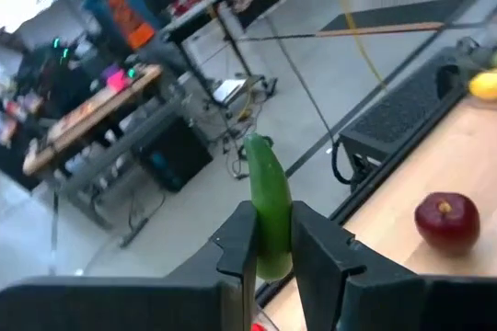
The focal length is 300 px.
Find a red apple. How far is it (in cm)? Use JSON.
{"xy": [447, 214], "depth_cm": 35.7}
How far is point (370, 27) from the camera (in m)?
3.08
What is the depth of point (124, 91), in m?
2.29
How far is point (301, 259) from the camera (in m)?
0.09
